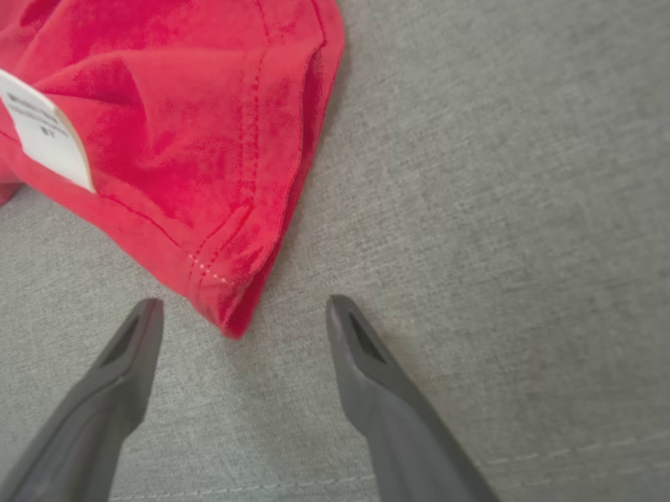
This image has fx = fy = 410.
Estimate the distance that separates the spot at 176,432 and the spot at 463,144. Answer in cm.

About 11.9 centimetres apart.

What distance separates the spot at 336,241 from the camera, in cm?

Close to 11.5 centimetres.

Give me the range from the camera to the spot at 558,443. Answer in cm.

Its depth is about 9.4 centimetres.

The spot at 138,136 nearer to the lens than the spot at 384,147?

No

depth of the spot at 463,144
Answer in cm.

Maybe 11.1 centimetres.

